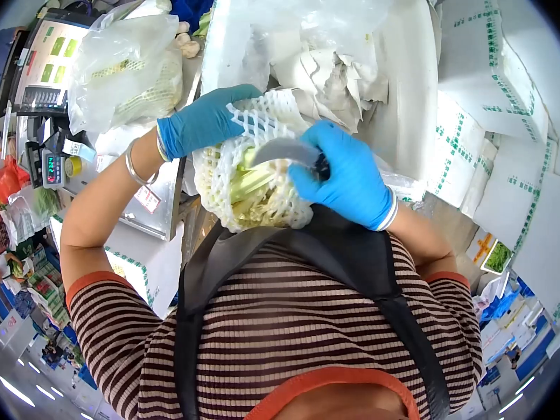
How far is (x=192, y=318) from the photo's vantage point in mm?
165

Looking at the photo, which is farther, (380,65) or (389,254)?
(380,65)

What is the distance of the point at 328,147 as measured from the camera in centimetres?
19.5

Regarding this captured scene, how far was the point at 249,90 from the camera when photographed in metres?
0.244

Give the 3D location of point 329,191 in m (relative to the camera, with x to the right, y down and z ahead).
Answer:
(0.049, -0.018, 0.211)

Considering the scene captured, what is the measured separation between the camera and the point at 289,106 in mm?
274

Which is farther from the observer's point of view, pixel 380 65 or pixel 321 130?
pixel 380 65

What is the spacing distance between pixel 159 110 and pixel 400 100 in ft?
2.018

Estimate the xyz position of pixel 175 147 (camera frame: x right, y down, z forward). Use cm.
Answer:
(-11.1, -6.6, 20.4)

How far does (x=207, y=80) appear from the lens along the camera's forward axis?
287mm

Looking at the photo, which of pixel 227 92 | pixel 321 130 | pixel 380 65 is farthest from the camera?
pixel 380 65

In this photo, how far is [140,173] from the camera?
206 mm

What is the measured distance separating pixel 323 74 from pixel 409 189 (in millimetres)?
306

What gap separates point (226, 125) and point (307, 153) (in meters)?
0.093

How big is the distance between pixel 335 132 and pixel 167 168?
623 millimetres

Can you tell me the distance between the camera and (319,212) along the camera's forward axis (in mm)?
319

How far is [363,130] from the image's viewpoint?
602 mm

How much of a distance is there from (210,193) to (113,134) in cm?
65.0

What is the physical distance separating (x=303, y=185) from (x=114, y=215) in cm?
23.7

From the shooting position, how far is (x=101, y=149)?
1.957 feet

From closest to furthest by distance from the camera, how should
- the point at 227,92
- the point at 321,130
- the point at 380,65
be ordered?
the point at 321,130
the point at 227,92
the point at 380,65

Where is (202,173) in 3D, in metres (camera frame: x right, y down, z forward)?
(-0.095, -0.045, 0.253)

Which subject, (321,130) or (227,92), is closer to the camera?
(321,130)
